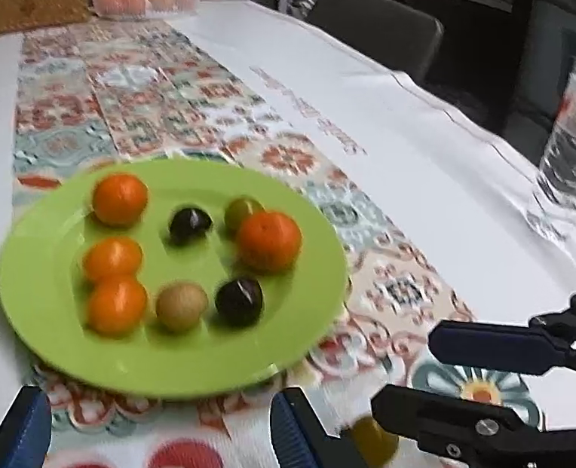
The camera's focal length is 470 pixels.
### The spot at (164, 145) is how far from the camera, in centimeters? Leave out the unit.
42.4

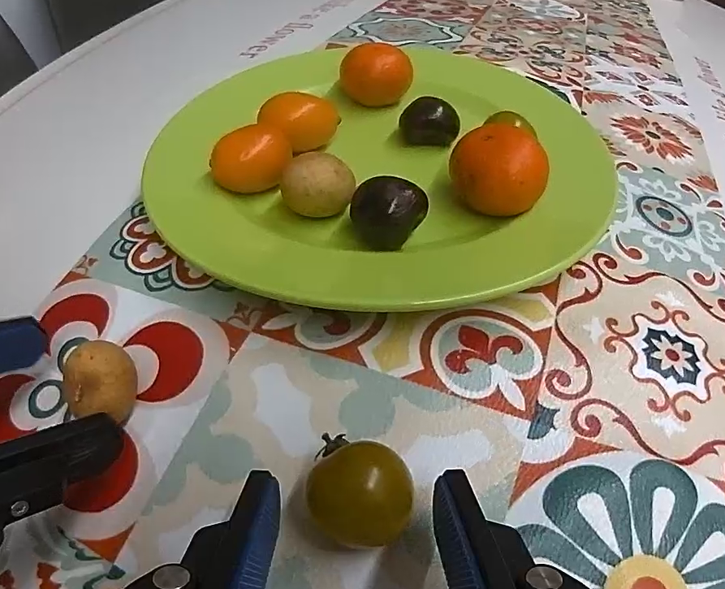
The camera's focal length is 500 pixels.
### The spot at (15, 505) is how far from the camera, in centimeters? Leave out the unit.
8.8

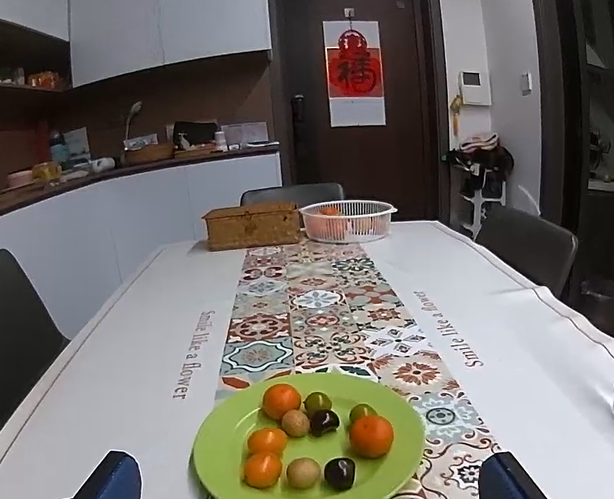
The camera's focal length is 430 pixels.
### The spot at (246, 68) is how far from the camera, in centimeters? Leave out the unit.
220.3

